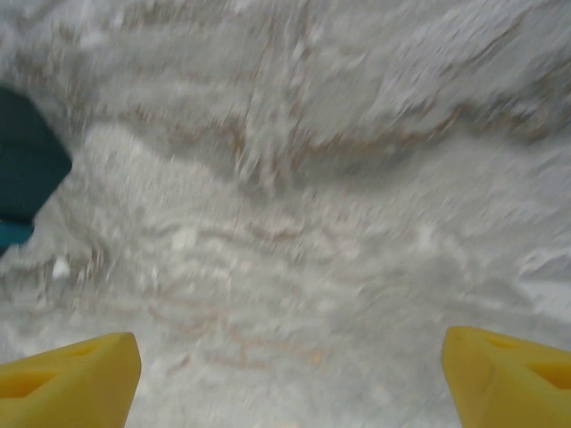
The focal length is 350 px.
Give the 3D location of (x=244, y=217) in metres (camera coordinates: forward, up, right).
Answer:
(0.250, -0.002, -0.031)

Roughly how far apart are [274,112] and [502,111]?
0.475 ft

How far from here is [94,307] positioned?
287 millimetres

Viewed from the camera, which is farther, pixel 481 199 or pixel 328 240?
pixel 328 240

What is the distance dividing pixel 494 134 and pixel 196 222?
0.205 meters

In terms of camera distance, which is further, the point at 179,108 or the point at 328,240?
the point at 179,108

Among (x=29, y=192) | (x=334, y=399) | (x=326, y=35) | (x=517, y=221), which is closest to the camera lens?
(x=517, y=221)

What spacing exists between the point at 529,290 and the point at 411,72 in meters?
0.145

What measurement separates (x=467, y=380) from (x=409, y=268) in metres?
0.127

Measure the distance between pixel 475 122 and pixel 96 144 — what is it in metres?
0.304

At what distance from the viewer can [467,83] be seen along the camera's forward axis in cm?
20.8

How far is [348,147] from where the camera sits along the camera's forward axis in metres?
0.229

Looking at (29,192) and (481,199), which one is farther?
(29,192)

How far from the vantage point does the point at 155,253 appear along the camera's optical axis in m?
0.273

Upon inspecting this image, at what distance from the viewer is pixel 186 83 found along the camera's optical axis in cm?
28.6

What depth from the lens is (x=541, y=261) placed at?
183 mm

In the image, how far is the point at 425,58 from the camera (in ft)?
0.721

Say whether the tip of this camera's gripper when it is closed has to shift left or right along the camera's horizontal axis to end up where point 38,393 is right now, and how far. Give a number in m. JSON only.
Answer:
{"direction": "left", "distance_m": 0.047}

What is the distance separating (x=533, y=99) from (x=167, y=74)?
267 millimetres

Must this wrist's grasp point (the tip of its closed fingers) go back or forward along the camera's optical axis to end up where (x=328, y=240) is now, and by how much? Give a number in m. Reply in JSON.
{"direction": "forward", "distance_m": 0.132}

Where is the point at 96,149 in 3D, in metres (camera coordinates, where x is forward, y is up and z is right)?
(0.312, 0.059, -0.171)

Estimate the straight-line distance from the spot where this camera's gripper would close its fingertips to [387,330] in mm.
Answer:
131

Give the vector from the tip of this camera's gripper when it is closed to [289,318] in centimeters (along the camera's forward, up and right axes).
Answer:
(13.4, -3.3, 0.1)

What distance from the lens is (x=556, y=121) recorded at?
0.621ft

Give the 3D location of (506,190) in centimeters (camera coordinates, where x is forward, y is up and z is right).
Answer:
(19.3, 1.3, 12.3)

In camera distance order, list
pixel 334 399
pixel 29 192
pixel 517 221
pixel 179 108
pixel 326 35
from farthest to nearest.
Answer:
1. pixel 29 192
2. pixel 179 108
3. pixel 326 35
4. pixel 334 399
5. pixel 517 221

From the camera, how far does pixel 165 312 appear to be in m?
0.262
